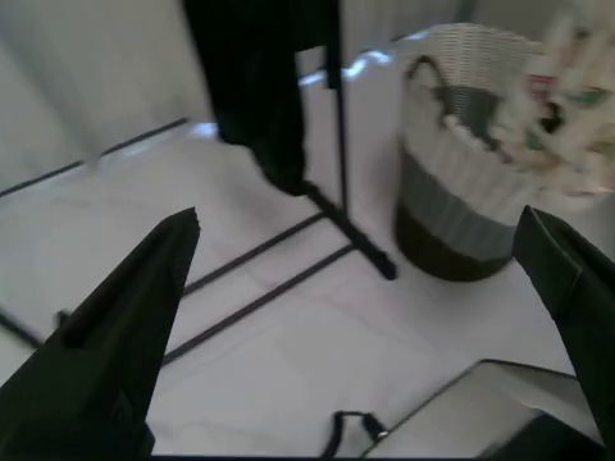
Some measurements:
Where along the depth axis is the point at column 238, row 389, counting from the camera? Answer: Depth: 34.9 inches.
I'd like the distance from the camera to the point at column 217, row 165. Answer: The depth is 53.6 inches.
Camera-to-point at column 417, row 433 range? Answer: 22.3 inches or so.
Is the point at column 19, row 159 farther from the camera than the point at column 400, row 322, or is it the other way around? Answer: The point at column 19, row 159 is farther.
